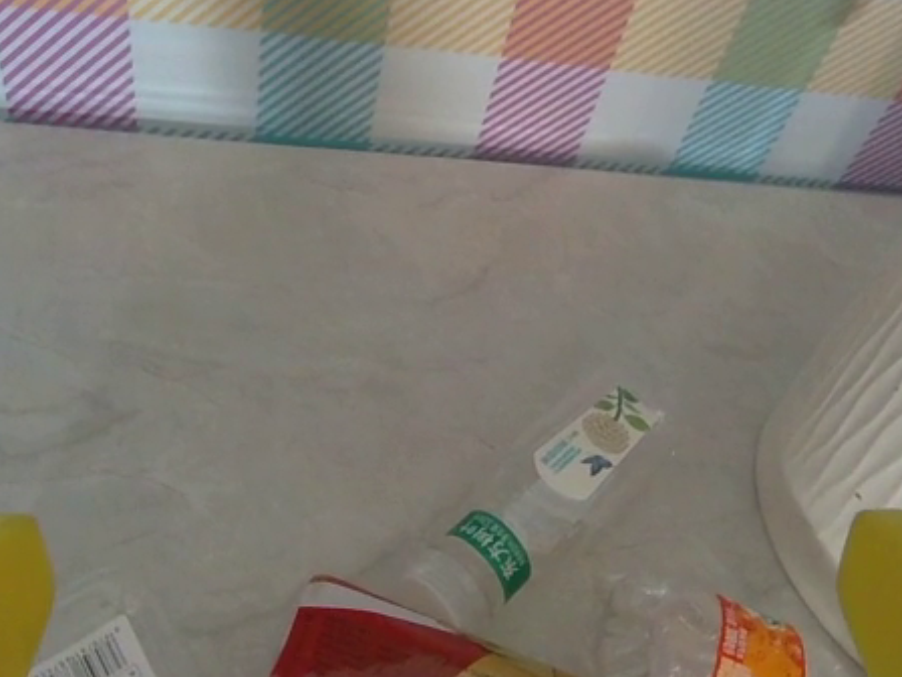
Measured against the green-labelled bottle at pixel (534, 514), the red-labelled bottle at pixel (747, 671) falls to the right in the image.
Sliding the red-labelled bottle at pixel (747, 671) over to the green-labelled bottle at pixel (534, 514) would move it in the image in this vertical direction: up.
